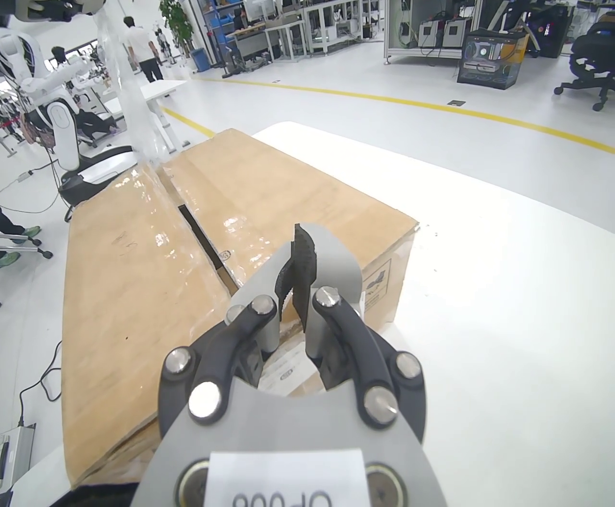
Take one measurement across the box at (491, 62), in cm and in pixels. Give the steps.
Actual size ≈ 45.0 cm
Opposite edges: (488, 86), (497, 32)
Apparent size = sqrt((497 - 488)^2 + (86 - 32)^2) = 55 px
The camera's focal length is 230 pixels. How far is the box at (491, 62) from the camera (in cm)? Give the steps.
Depth = focal length * actual size / apparent size = 230 * 45.0 / 55 = 188.2 cm
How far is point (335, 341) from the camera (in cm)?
7.9
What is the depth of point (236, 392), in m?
0.062
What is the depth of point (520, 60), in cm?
176.4
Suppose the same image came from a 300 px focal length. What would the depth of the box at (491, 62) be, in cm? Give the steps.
Depth = focal length * actual size / apparent size = 300 * 45.0 / 55 = 245.5 cm
